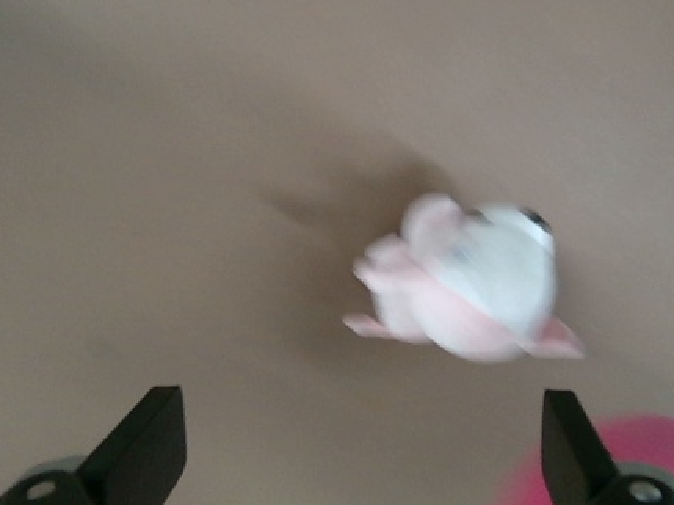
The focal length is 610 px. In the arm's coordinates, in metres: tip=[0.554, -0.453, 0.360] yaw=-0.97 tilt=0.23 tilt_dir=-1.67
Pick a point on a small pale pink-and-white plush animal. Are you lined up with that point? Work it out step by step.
Small pale pink-and-white plush animal: pixel (464, 283)
Where the gripper would land: (313, 172)
Error right in the picture ≈ 0.089 m
Error up in the picture ≈ -0.047 m
Picture right, in the arm's axes = (cos(yaw), sin(yaw)) = (cos(-0.97), sin(-0.97)) = (0.565, -0.825)
Picture up, in the arm's axes = (-sin(yaw), cos(yaw)) = (0.825, 0.565)
Move = error right × picture right + error up × picture up = 0.089 × (0.565, -0.825) + (-0.047) × (0.825, 0.565) = (0.012, -0.100) m
New position = tip + move = (0.554, -0.453) + (0.012, -0.100) = (0.566, -0.553) m
Distance to move = √(0.012² + (-0.100)²) = 0.101 m
Lined up (within 0.02 m)? 0.101 ≥ 0.02, so no
